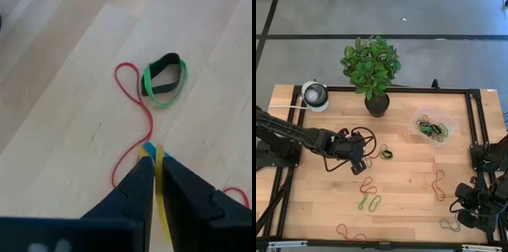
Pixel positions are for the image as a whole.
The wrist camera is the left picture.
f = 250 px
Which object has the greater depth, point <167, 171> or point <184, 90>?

Point <184, 90>, I'd say.

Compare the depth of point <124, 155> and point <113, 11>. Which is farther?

Farther: point <113, 11>

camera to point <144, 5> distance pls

Roughly 29.4 centimeters from the viewpoint.

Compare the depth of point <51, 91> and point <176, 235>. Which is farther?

Point <51, 91> is farther.

